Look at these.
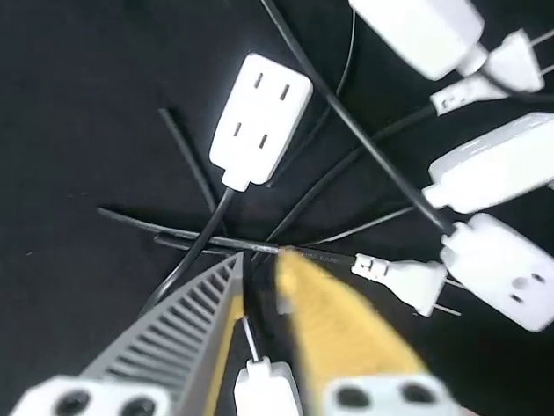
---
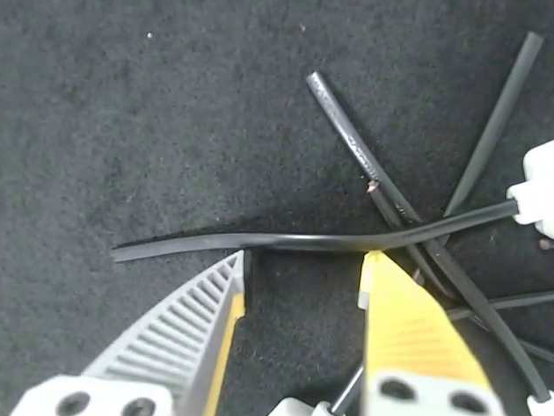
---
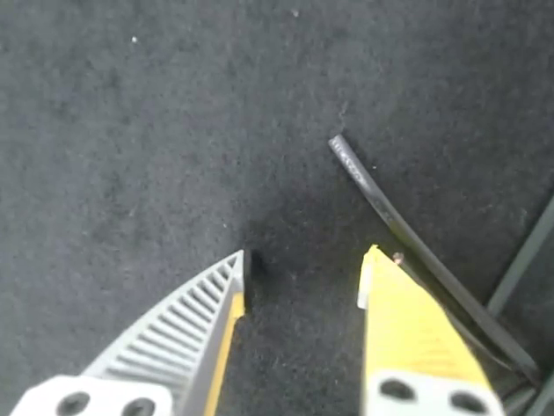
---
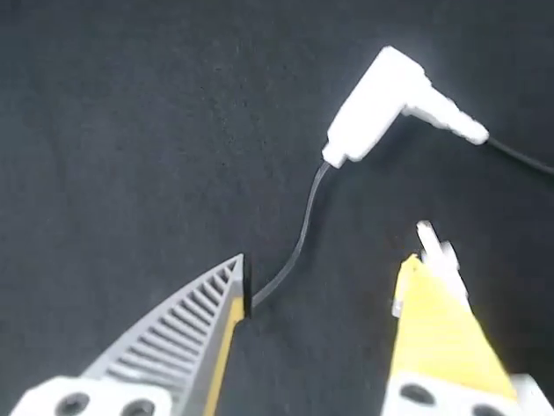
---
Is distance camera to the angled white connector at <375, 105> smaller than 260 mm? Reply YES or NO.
YES
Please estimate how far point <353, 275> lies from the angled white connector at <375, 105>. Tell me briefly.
They're about 84 mm apart.
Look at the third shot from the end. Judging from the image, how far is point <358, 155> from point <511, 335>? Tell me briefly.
About 76 mm.
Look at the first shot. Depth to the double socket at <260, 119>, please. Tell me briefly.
158 mm, roughly.
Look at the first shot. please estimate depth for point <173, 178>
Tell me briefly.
The depth is 188 mm.
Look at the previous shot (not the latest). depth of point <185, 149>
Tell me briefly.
That's 118 mm.
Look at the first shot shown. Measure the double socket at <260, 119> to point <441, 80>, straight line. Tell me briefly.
Roughly 78 mm in a straight line.
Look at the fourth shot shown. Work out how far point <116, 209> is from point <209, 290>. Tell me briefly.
Looks like 127 mm.
